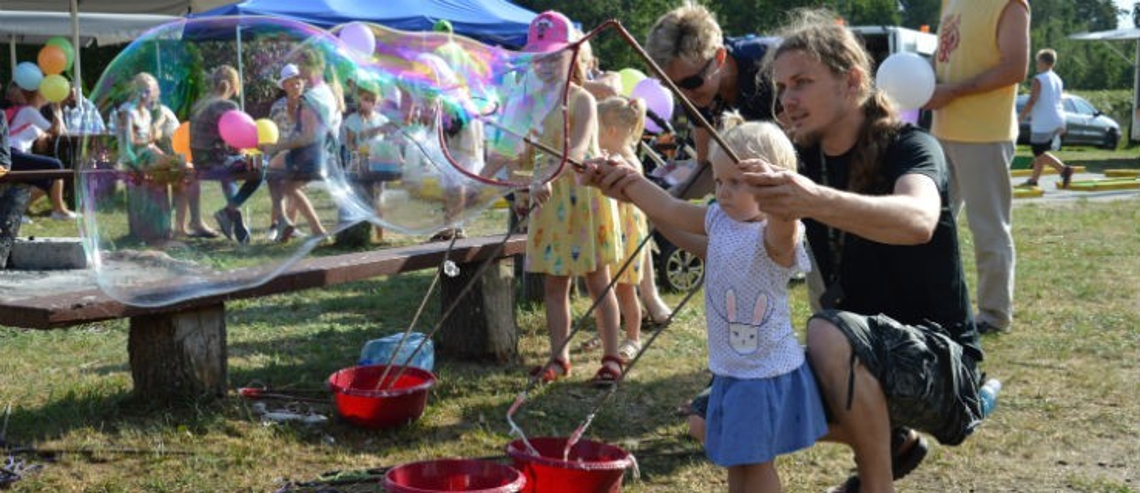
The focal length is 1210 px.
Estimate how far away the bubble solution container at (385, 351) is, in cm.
498.0
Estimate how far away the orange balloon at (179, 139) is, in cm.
350.4
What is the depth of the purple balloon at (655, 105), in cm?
737.9
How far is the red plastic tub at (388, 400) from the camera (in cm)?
427.7
